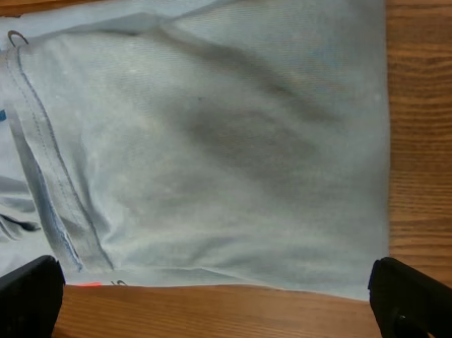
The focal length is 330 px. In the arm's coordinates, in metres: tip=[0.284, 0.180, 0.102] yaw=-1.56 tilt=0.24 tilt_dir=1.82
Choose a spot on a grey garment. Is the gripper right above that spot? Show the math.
Grey garment: pixel (199, 118)
Going straight down, the gripper lands at: (260, 128)
Offset right in the image ≈ -0.036 m
Offset up in the image ≈ 0.003 m
Image right, in the arm's axes = (cos(yaw), sin(yaw)) = (cos(-1.56), sin(-1.56)) = (0.011, -1.000)
Image up, in the arm's axes = (-sin(yaw), cos(yaw)) = (1.000, 0.011)
Move = offset right · image right + offset up · image up = -0.036 · (0.011, -1.000) + 0.003 · (1.000, 0.011) = (0.003, 0.036) m
New position = tip + move = (0.284, 0.180) + (0.003, 0.036) = (0.287, 0.216) m
Length of the move = √(0.003² + 0.036²) = 0.036 m
Lined up (within 0.02 m)? 0.036 ≥ 0.02, so no
